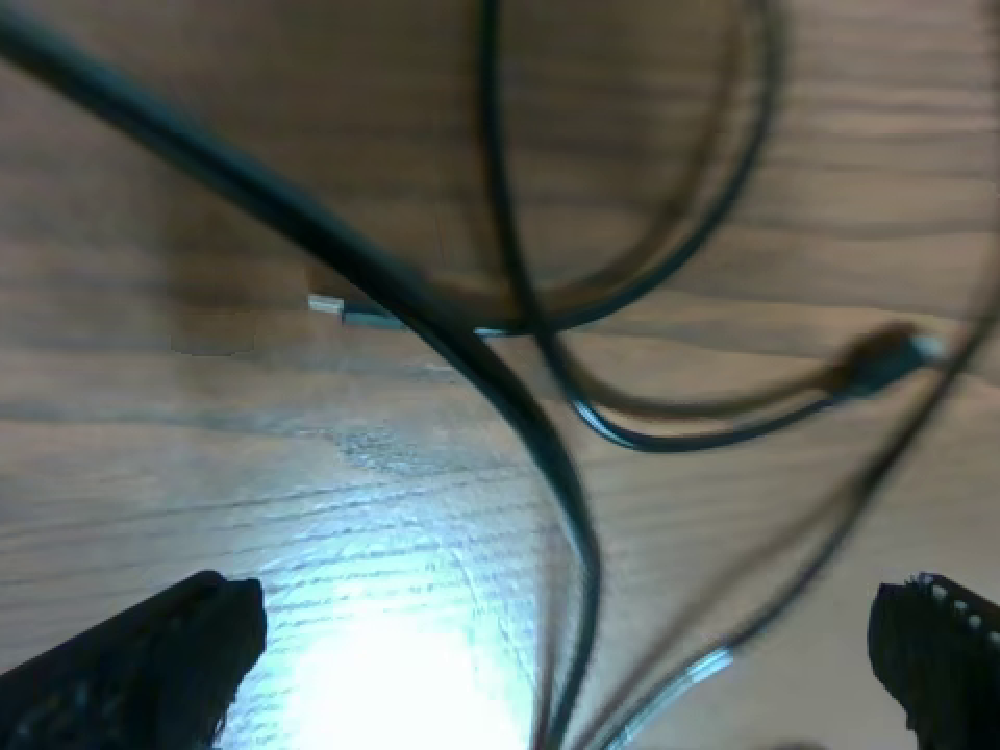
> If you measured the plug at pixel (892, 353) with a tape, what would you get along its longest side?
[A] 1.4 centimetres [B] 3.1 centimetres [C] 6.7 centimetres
B
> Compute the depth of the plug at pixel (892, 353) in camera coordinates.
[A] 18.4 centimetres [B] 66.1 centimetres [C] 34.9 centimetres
A
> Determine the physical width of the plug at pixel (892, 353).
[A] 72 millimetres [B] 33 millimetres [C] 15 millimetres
C
